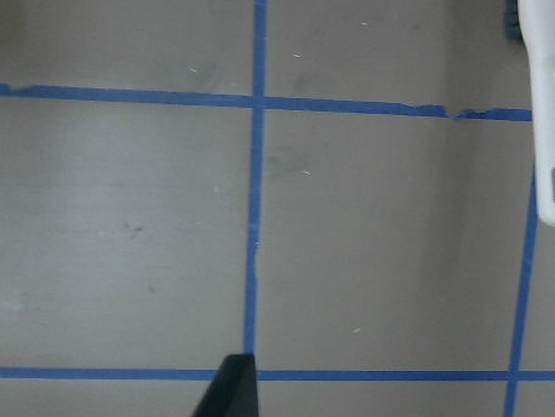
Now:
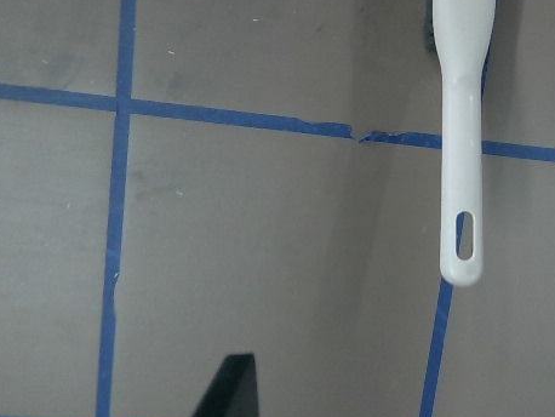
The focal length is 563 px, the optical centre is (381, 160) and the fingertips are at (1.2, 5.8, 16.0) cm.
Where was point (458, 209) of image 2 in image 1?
[551, 164]
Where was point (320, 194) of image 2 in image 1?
[422, 166]
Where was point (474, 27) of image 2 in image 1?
out of view
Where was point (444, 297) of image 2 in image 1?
[528, 246]
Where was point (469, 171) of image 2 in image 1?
out of view
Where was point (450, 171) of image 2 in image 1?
[542, 134]
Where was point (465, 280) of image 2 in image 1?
out of view
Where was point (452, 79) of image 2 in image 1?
[538, 59]
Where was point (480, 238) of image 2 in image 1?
out of view
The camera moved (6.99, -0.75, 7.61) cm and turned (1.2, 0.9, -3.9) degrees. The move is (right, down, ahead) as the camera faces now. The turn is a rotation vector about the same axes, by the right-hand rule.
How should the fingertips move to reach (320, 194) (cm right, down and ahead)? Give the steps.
Match in image 1: (422, 166)
Lens distortion: small
Without the rotation = (422, 166) rotated by (-1.2, -0.9, 3.9) degrees = (412, 180)
Disparity in x = 412 − 320 = 92 px
Pixels from centre = 412 − 381 = 31 px
Depth = (focal length × move right − pixels from centre × move ahead) ÷ disparity = (563 × 6.99 − 31 × 7.61) ÷ 92 = (3935.37 − 235.91) ÷ 92 = 3699.46 ÷ 92 = 40.2 cm
Right of the camera = (x − centre x) × depth ÷ focal length = (320 − 381) × 40.2 ÷ 563 = -4.4 cm
Down from the camera = (y − centre y) × depth ÷ focal length = (194 − 160) × 40.2 ÷ 563 = 2.4 cm
Offset = (right, down, depth) − fingertips = (-4.4, 2.4, 40.2) − (1.2, 5.8, 16.0) = (-5.6, -3.4, 24.2) cm
Between the fingers? no
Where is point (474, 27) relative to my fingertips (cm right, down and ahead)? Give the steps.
Match in image 1: out of view, so can't triangulate
Depth ≈ 33.3 cm
Right of the camera = (x − centre x) × depth ÷ focal length = (474 − 381) × 33.3 ÷ 563 = 5.5 cm
Down from the camera = (y − centre y) × depth ÷ focal length = (27 − 160) × 33.3 ÷ 563 = -7.9 cm
Offset = (right, down, depth) − fingertips = (5.5, -7.9, 33.3) − (1.2, 5.8, 16.0) = (4.3, -13.7, 17.3) cm
Between the fingers? no
